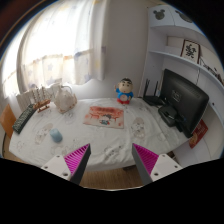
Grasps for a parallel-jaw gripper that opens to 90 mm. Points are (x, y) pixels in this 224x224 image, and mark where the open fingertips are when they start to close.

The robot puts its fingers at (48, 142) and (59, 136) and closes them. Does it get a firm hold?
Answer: No

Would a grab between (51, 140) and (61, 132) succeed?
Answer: Yes

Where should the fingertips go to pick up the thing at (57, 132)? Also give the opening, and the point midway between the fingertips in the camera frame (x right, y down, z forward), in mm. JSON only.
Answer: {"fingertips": [[51, 139], [61, 132]], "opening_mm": 79, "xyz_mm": [-317, 139, 408]}

